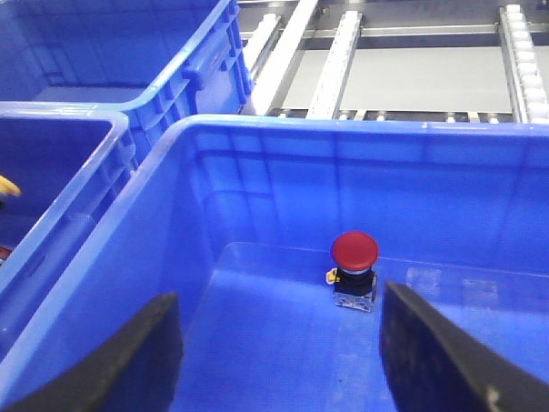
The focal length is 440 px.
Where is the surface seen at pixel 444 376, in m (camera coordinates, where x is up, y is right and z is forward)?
(-0.030, 0.030, 0.080)

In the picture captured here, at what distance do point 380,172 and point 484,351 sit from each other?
0.940 feet

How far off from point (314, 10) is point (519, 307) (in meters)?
0.71

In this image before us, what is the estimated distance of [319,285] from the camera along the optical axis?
0.43m

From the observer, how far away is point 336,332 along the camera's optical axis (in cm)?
39.3

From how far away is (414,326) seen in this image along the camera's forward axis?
0.305 feet

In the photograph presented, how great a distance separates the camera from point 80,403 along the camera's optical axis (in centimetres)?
6.9

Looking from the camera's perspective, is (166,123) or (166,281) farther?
(166,123)

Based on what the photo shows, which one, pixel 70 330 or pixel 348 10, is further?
pixel 348 10

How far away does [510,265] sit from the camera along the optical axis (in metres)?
0.40

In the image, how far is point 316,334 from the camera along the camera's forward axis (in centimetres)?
39.5

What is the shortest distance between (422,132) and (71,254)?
26.7 cm

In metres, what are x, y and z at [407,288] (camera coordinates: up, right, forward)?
(-0.020, 0.032, 0.108)

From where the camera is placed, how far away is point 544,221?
35.3cm

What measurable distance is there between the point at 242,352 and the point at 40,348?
18.2 centimetres

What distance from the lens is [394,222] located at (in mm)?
397

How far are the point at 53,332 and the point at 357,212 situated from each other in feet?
0.84

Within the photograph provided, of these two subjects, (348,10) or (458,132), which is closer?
(458,132)

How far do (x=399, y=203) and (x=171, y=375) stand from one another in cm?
30.4

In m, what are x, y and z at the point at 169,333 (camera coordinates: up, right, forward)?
(-0.030, -0.025, 0.106)

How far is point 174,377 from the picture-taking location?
0.11 meters

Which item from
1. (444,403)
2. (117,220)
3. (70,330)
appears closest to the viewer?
(444,403)

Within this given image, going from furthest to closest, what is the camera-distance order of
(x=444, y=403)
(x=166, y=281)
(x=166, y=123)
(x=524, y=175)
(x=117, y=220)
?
(x=166, y=123) → (x=166, y=281) → (x=524, y=175) → (x=117, y=220) → (x=444, y=403)
